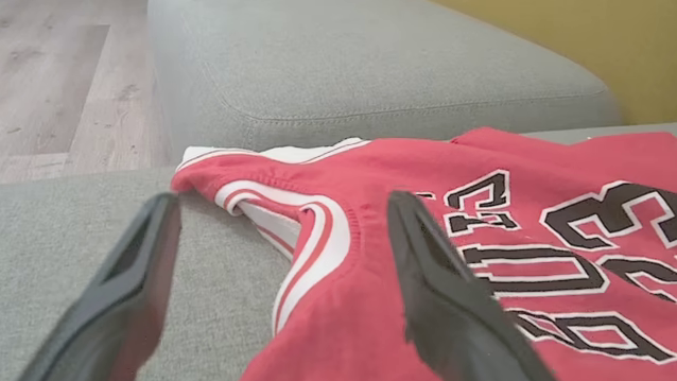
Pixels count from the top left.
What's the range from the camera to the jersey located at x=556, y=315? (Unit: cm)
24 cm, roughly.
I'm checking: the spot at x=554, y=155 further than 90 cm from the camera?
nope
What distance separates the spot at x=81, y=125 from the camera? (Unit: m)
That's 1.22 m.
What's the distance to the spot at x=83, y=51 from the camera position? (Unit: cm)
Looks like 173 cm.
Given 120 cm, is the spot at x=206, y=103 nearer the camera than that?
yep
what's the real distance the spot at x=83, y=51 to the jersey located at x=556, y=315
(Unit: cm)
Just about 187 cm.
